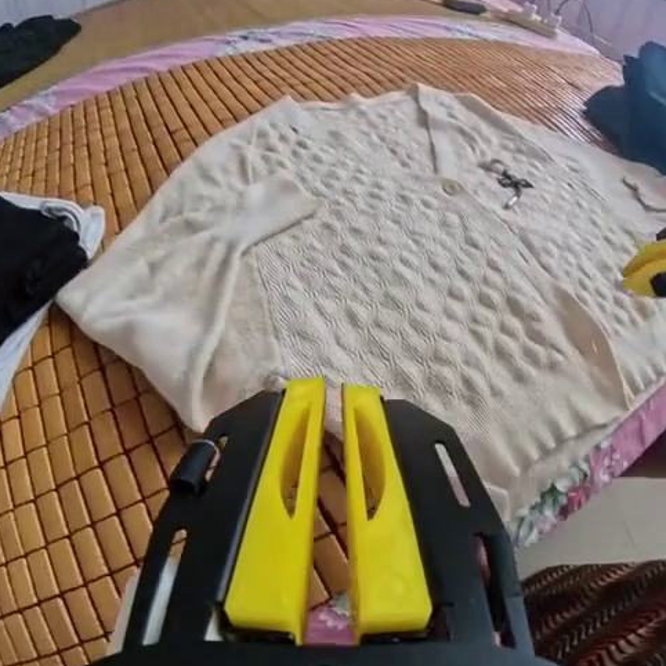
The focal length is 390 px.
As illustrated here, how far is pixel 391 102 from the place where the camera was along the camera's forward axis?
58.2cm

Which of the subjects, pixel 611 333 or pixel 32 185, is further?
pixel 32 185

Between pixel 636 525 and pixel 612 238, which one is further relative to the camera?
pixel 636 525

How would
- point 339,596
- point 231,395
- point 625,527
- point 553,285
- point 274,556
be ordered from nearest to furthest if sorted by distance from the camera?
point 274,556 → point 339,596 → point 231,395 → point 553,285 → point 625,527

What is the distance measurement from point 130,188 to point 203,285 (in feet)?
0.72

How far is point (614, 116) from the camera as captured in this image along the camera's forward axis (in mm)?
633

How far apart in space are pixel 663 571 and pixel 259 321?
647 mm

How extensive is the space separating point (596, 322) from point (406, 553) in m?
0.38

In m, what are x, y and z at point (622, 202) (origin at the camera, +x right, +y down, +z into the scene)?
(0.457, -0.222, 0.505)

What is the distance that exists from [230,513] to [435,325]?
298 mm

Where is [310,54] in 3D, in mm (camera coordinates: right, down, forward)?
(-48, -575, 695)

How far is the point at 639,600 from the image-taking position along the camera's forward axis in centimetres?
34.5

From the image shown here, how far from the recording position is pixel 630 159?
1.988ft

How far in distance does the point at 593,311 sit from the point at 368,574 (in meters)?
0.42

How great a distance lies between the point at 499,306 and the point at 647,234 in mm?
350

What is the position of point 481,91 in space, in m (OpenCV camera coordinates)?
(0.286, -0.482, 0.660)

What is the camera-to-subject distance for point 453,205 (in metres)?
0.44

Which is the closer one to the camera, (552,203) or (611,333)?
(611,333)

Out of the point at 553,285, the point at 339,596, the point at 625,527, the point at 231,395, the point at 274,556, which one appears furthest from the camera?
the point at 625,527

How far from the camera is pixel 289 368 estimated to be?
311mm

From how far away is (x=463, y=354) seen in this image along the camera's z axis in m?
0.33

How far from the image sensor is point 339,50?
71.3 cm

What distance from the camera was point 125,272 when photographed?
13.77 inches
